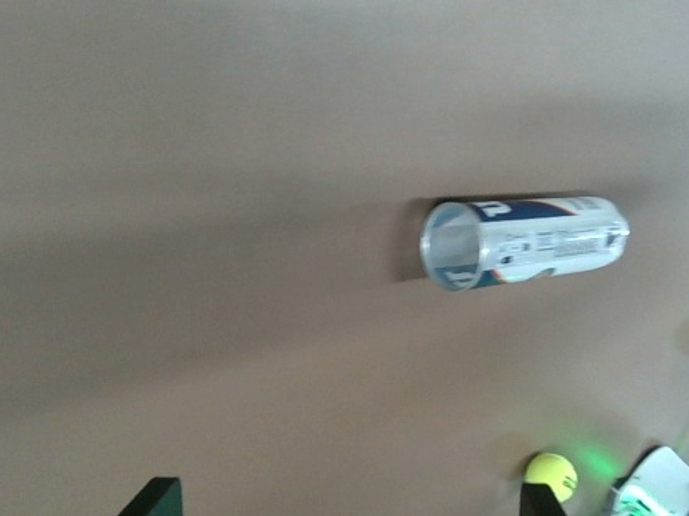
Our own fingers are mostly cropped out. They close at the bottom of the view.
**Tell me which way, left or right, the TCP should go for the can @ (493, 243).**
right

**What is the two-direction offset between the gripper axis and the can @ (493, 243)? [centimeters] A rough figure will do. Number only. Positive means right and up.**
(9, 8)

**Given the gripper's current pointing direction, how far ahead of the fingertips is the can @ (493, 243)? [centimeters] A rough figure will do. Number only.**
31

